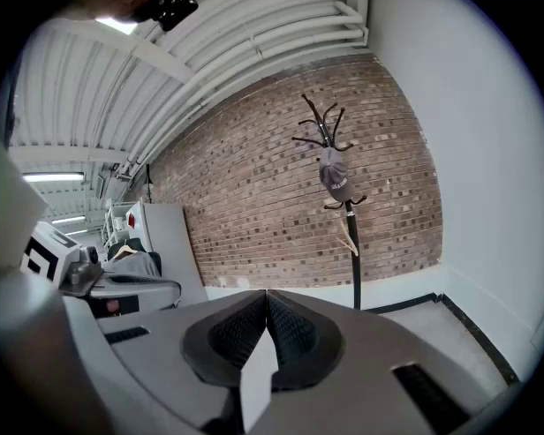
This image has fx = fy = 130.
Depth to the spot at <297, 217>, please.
1.120 metres
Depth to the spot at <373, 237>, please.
0.932 metres
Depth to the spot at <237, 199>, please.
1.290 metres
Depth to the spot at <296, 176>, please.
1.090 metres
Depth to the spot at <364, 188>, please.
0.927 metres
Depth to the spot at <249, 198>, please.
1.244 metres
